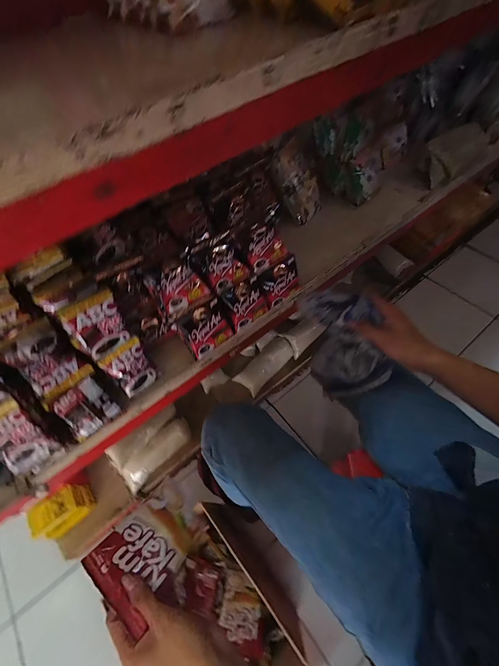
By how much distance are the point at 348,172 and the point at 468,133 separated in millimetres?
362

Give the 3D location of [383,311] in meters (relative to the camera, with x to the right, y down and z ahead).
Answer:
(0.204, -0.033, 0.427)

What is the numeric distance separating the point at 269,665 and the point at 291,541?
1.528ft

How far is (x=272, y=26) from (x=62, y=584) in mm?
1274

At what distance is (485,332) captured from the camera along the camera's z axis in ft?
3.559

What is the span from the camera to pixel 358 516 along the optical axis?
1.260ft

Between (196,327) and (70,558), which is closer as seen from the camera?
(196,327)

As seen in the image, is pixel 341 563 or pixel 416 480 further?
pixel 416 480

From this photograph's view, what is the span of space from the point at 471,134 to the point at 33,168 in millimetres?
1016

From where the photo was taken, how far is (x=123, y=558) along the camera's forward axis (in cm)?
33.7

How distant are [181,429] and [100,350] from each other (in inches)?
18.82

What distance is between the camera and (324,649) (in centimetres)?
67.2

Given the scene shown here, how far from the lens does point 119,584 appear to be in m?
0.324

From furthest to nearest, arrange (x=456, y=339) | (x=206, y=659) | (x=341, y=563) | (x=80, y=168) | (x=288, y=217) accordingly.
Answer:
(x=456, y=339) → (x=288, y=217) → (x=341, y=563) → (x=206, y=659) → (x=80, y=168)

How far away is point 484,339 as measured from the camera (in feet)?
3.575

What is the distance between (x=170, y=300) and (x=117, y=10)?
41.6cm

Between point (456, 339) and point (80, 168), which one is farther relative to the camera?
point (456, 339)

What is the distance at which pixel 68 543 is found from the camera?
2.547ft

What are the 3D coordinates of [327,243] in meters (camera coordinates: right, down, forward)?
(0.198, -0.228, 0.719)

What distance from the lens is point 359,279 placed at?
3.686ft

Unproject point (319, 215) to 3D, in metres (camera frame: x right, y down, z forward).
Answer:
(0.177, -0.296, 0.708)

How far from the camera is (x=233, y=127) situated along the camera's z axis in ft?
0.887

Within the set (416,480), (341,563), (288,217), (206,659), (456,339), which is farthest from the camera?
(456,339)
